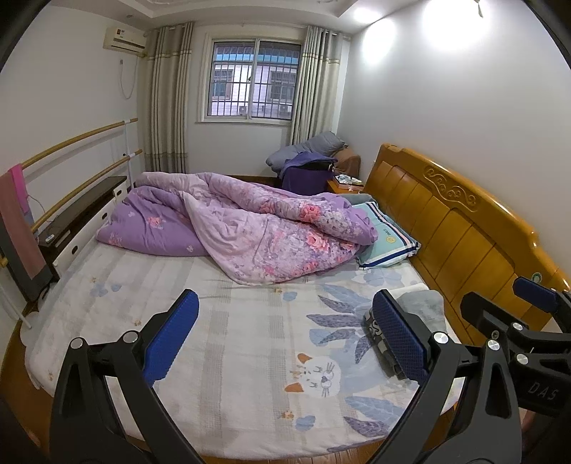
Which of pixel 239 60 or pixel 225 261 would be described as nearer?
pixel 225 261

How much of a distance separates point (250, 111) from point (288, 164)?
57.53 inches

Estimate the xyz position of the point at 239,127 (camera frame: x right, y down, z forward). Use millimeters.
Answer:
(-714, -1618, 3097)

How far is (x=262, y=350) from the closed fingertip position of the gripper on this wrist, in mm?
692

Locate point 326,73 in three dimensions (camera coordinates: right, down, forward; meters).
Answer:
(0.618, -2.351, 2.590)

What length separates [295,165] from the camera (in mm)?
2349

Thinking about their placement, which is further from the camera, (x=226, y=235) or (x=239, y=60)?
(x=239, y=60)

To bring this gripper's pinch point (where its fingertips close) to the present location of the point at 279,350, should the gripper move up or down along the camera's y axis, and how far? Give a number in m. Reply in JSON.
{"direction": "down", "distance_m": 0.392}

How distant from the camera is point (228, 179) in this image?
5.016 ft

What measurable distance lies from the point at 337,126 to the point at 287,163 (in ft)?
4.388

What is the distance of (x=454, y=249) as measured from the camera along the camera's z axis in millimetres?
862

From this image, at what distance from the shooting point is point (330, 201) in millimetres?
1172

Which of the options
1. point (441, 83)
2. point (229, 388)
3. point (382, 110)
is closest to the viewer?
point (229, 388)

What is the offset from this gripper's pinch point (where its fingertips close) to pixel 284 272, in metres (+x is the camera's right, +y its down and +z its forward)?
(-0.002, 0.152, 0.861)

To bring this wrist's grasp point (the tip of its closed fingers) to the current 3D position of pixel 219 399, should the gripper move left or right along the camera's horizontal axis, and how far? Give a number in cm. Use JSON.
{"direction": "left", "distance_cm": 20.2}

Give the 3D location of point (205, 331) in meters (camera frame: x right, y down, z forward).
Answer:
(-0.300, 0.377, 0.728)

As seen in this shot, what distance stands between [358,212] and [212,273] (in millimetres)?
827

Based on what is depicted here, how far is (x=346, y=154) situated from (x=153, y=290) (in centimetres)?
243.6

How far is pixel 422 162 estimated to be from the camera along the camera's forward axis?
3.932 feet

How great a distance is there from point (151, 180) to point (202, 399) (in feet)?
5.041

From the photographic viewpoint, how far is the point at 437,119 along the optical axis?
1.063 m

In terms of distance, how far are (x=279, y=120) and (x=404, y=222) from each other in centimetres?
258.8

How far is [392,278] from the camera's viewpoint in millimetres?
1073

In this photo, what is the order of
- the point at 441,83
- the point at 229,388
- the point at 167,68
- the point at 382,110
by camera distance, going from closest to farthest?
1. the point at 229,388
2. the point at 441,83
3. the point at 382,110
4. the point at 167,68

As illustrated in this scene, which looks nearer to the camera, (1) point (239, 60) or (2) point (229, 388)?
(2) point (229, 388)

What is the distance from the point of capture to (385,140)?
1.785 metres

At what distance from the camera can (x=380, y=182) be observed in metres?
1.661
